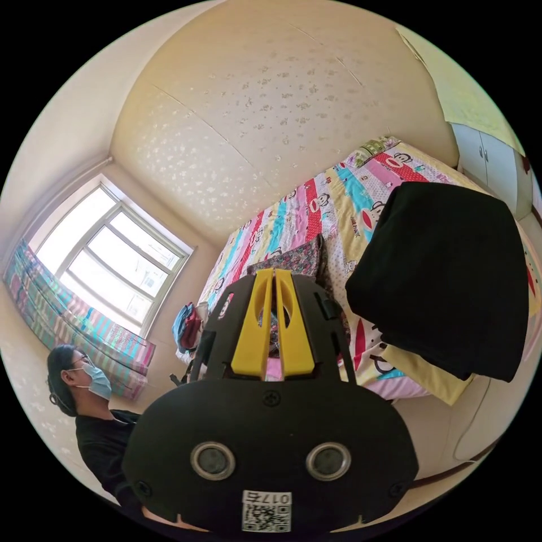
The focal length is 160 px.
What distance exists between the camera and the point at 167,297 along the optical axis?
173.0 cm

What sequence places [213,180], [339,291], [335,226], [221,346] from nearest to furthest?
1. [221,346]
2. [339,291]
3. [335,226]
4. [213,180]

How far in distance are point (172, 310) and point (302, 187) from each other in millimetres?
2057

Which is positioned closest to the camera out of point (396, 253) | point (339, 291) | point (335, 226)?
point (396, 253)

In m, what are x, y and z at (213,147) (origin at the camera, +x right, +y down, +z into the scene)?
(-0.600, -1.348, 1.254)

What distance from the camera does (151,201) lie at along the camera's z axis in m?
1.768

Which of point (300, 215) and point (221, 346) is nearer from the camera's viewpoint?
point (221, 346)

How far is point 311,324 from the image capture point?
7.6cm

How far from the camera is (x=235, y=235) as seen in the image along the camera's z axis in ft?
6.706

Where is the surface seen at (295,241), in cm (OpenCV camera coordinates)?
(15.5, -22.8, 99.4)

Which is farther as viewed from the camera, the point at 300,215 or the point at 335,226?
the point at 300,215

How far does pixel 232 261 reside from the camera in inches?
62.16

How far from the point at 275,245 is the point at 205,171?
1.305 m

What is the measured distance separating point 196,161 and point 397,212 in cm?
198.6

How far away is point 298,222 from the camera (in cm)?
113.3

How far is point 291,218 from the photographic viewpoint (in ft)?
4.070

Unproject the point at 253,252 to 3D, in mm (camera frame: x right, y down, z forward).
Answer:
(-154, -212, 1330)

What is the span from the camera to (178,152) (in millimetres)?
1288

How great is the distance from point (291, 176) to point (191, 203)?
4.540ft

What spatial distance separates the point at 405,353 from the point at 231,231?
89.98 inches

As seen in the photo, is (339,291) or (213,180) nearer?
(339,291)

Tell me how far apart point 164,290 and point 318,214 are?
6.611 feet

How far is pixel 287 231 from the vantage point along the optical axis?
1.162 m
